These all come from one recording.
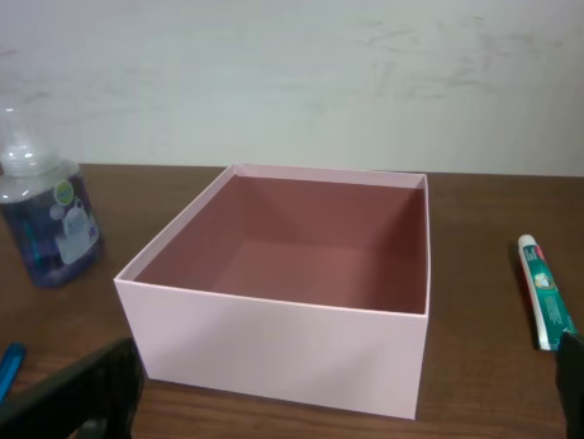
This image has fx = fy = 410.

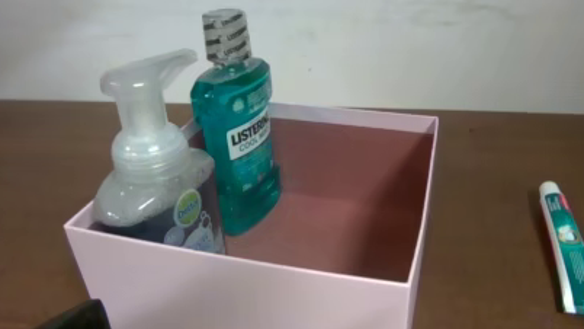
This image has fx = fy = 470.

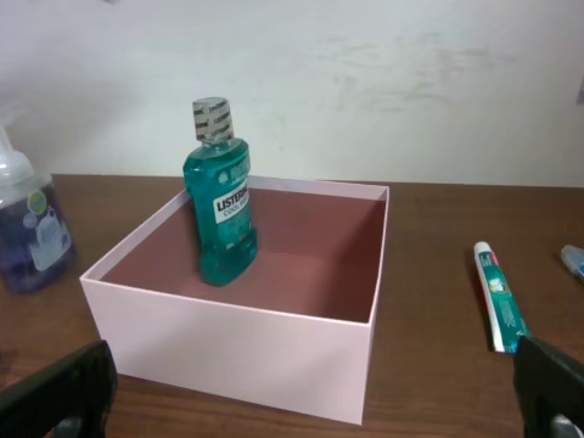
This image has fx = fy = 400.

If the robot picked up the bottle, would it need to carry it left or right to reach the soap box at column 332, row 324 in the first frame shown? Right.
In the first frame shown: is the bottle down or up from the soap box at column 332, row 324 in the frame Up.
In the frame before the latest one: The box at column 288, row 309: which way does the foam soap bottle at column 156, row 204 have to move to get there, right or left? Right.
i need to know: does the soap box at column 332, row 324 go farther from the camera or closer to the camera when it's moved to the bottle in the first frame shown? Farther.
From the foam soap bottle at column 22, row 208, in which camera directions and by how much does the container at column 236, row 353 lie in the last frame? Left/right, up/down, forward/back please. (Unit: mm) Right: 218 millimeters; down: 95 millimeters; back: 111 millimeters.
